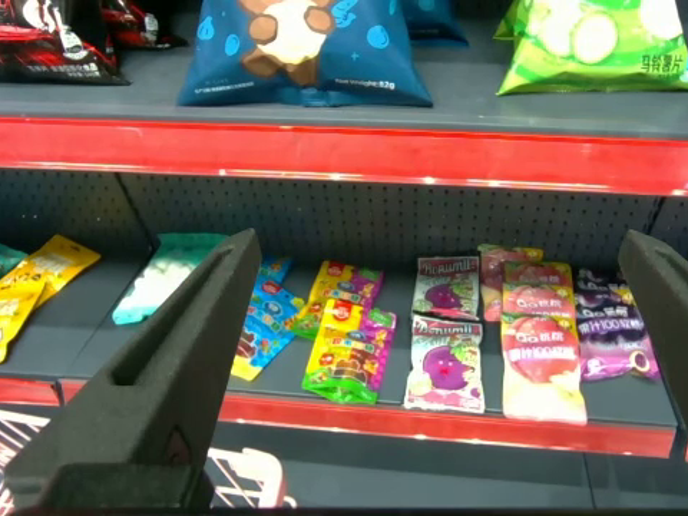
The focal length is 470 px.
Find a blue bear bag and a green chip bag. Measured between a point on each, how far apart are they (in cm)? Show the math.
Blue bear bag: pixel (301, 52), depth ~ 35.8 cm
Green chip bag: pixel (598, 45), depth ~ 38.7 cm
Difference across the image ~ 23.8 cm
Depth difference = 38.7 - 35.8 = 2.9 cm
Distance = sqrt(difference across the image**2 + depth difference**2) = sqrt(23.8**2 + 2.9**2) = 24.0 cm
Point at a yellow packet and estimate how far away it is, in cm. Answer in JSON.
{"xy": [53, 265], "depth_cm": 91.3}
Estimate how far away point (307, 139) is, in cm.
37.5
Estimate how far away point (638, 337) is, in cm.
70.8
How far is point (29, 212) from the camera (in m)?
0.930
